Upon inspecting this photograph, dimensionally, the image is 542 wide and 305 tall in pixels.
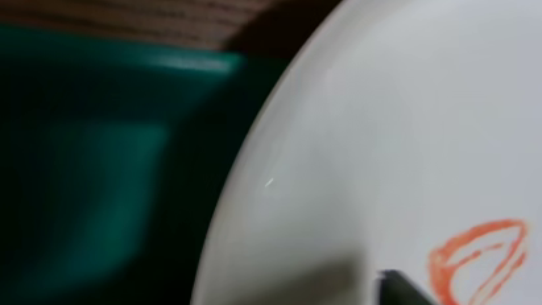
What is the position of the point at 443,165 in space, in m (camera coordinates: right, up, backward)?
(0.044, -0.003, -0.106)

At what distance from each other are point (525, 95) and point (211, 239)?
0.303ft

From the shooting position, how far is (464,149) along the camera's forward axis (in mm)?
108

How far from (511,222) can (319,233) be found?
6.4cm

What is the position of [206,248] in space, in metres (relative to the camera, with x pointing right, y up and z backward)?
(-0.013, -0.019, -0.085)

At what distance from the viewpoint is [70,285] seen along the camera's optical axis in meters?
0.09

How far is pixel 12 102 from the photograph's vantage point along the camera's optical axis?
84 millimetres

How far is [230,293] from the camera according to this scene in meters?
0.09

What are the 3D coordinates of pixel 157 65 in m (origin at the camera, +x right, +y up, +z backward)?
(-0.022, 0.017, -0.085)

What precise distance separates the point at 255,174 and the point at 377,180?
0.03 meters

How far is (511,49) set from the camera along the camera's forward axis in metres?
0.11

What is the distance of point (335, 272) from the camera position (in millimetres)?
97

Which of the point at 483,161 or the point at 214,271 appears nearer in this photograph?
the point at 214,271

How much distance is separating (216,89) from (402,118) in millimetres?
43

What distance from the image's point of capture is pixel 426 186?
0.10 meters

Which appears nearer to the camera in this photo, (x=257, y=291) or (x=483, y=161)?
(x=257, y=291)

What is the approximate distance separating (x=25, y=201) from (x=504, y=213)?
120mm

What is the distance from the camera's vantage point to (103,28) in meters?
0.10

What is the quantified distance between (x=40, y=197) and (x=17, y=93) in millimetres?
22

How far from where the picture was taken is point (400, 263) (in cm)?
10.4
